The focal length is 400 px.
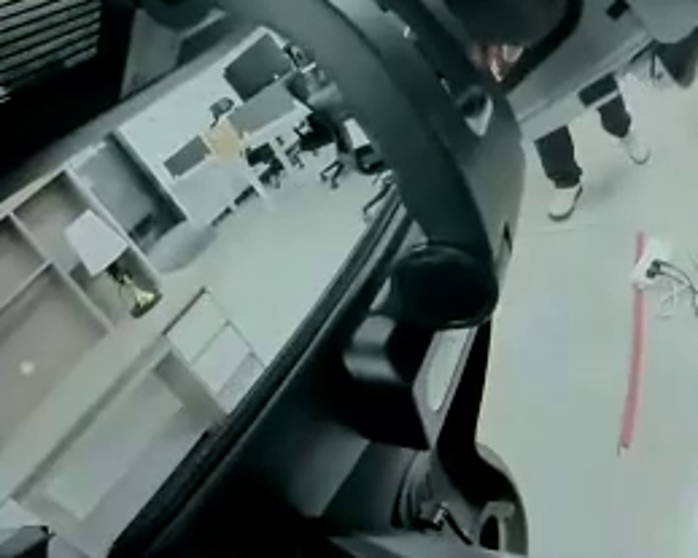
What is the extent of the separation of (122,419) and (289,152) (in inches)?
143.22

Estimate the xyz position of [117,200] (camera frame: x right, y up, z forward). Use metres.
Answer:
(-2.635, 1.012, 4.248)

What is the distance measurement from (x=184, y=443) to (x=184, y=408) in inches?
5.60

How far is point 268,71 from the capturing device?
10.020ft

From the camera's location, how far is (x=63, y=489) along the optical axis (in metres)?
1.031

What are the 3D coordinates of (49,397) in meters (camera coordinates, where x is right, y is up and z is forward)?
(-0.966, -0.388, 1.051)

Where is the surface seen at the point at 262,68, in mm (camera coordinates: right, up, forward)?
(-580, 1676, 3078)

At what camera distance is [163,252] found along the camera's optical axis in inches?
169.64

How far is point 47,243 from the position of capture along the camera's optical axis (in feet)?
3.628

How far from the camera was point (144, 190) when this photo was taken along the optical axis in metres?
4.403

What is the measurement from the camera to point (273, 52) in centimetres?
293.8

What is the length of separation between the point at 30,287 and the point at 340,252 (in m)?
1.879

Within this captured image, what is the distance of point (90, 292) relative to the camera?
120.6 cm

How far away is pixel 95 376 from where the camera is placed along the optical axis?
1.014m

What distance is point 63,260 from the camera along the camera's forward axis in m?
1.138
